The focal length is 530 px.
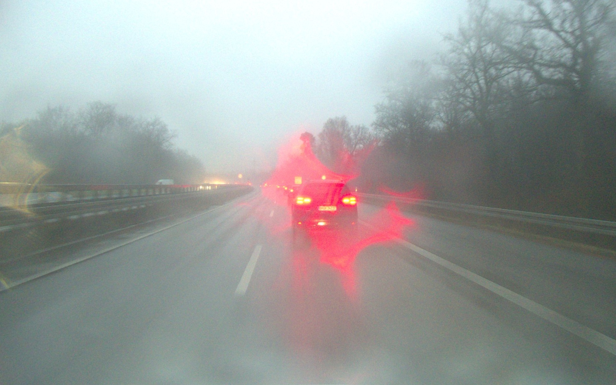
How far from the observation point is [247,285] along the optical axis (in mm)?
8169

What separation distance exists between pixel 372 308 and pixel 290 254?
6.95 meters

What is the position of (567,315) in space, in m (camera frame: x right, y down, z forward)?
(3.12, 1.40, 6.40)

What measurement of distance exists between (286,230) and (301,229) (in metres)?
0.41

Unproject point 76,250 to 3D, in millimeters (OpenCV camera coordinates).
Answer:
(-5537, 1333, 12831)

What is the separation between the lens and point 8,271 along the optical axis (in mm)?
9524

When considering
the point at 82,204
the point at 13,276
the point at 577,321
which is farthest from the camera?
the point at 82,204

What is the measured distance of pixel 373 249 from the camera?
13531 mm

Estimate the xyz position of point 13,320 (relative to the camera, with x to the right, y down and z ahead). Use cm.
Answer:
(-331, 138, 604)

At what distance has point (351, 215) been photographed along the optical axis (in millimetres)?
13735

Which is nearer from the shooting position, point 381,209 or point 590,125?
point 381,209

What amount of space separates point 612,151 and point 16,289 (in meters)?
19.6

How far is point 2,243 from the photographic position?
1070 centimetres

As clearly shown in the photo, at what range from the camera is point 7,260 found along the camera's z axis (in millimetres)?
9916

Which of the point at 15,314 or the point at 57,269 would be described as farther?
the point at 57,269

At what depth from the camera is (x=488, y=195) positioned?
33.4 meters

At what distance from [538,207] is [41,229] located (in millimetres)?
19433

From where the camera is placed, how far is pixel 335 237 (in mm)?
13582

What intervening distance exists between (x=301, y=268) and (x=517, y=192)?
696 inches

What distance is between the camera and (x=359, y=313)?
21.7 feet

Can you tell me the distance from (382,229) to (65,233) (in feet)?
26.3

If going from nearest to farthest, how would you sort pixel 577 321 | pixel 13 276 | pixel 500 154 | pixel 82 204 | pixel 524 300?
1. pixel 577 321
2. pixel 524 300
3. pixel 13 276
4. pixel 82 204
5. pixel 500 154
